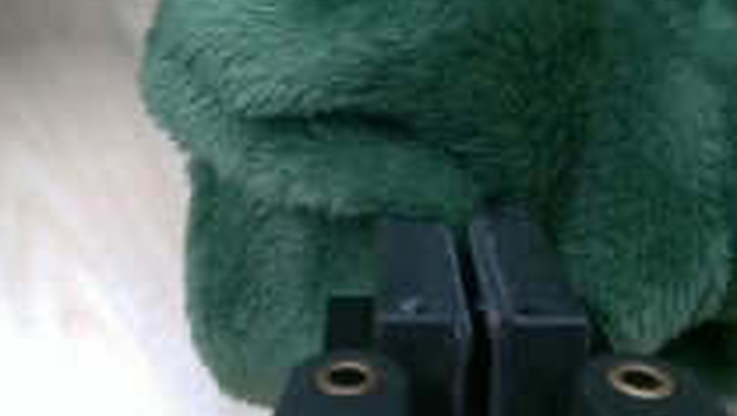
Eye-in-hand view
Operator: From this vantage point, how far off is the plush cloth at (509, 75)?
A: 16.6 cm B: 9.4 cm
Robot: B: 9.4 cm
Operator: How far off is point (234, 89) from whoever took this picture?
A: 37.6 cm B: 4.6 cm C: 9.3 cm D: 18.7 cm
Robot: C: 9.3 cm
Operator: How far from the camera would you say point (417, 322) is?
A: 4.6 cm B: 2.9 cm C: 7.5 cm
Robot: C: 7.5 cm
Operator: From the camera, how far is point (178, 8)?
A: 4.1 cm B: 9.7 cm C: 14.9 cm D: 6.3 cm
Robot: B: 9.7 cm
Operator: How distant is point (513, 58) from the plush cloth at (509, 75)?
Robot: 0.2 cm.
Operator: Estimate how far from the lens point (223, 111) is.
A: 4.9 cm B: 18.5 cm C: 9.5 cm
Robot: C: 9.5 cm
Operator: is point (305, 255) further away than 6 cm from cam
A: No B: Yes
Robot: B: Yes
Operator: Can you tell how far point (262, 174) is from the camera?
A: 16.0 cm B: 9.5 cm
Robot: B: 9.5 cm
